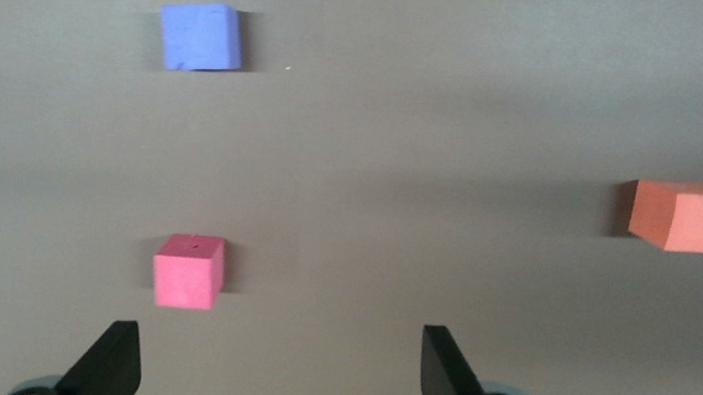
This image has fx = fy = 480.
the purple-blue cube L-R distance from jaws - left by 3.7 inches
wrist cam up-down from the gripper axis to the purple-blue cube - up by 6.5 inches
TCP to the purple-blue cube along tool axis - 11.6 inches
